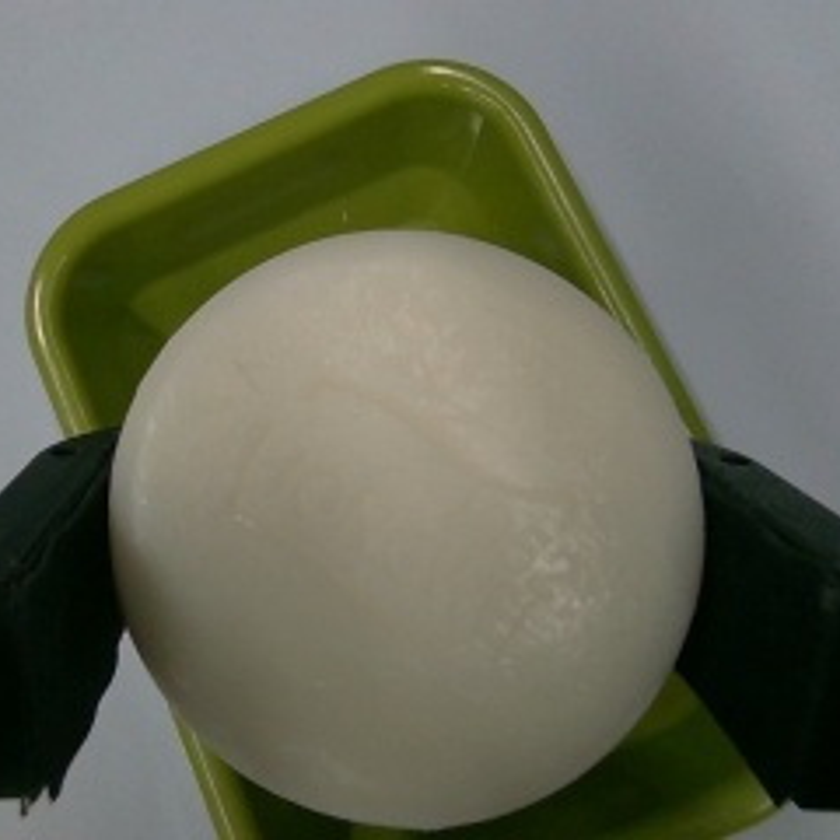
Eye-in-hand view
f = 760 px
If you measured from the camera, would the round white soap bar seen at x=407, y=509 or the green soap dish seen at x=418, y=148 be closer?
The round white soap bar.

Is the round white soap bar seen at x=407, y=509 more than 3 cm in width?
Yes.

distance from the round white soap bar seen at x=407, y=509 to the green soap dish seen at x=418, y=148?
87 mm.

